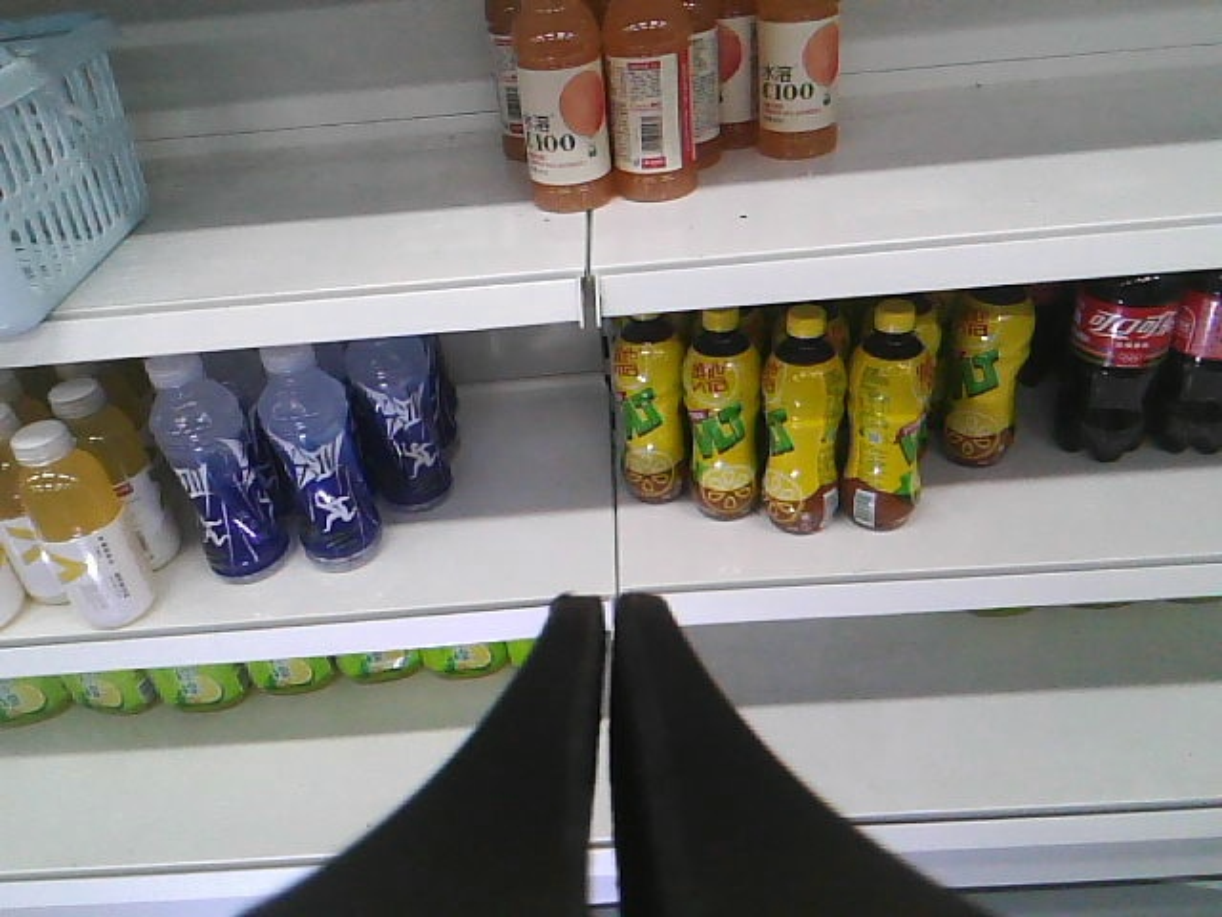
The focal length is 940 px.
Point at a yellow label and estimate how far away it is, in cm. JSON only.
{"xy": [888, 390], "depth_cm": 74.6}
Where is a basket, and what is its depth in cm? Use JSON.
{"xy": [73, 195], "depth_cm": 66.3}
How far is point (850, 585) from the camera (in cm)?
77.8
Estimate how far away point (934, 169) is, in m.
0.721
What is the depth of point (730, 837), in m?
0.068
